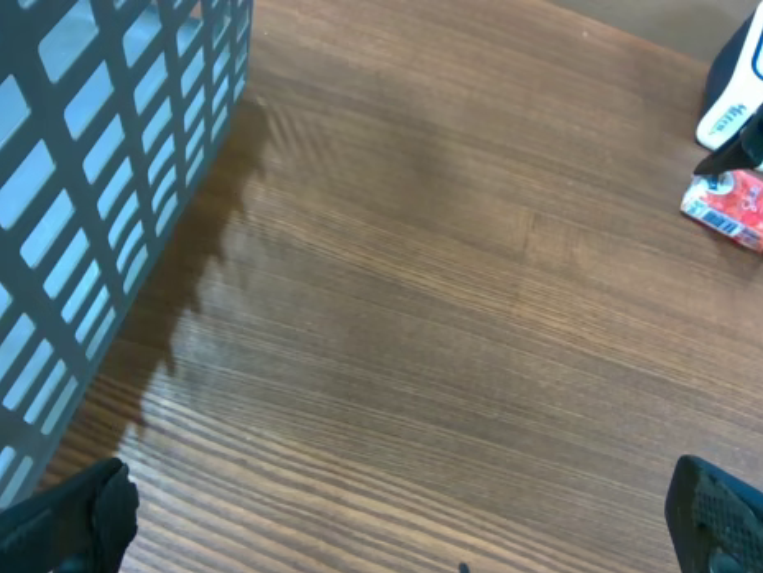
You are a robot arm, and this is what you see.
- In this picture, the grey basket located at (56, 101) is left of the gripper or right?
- Left, no doubt.
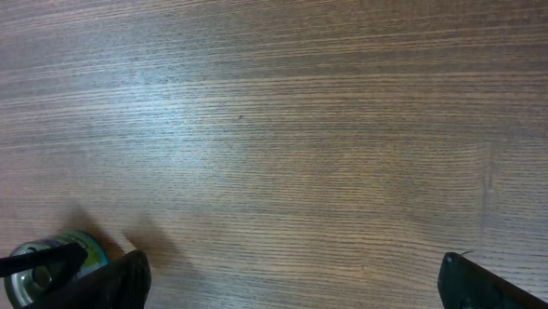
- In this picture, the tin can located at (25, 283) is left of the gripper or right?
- Left, no doubt.
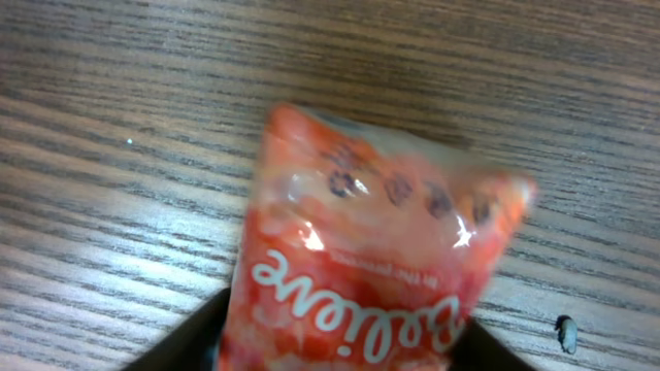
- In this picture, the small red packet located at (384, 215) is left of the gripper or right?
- Right, no doubt.
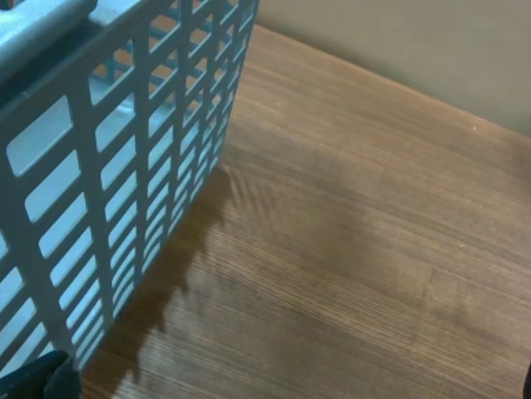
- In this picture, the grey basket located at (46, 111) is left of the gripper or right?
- Left, no doubt.
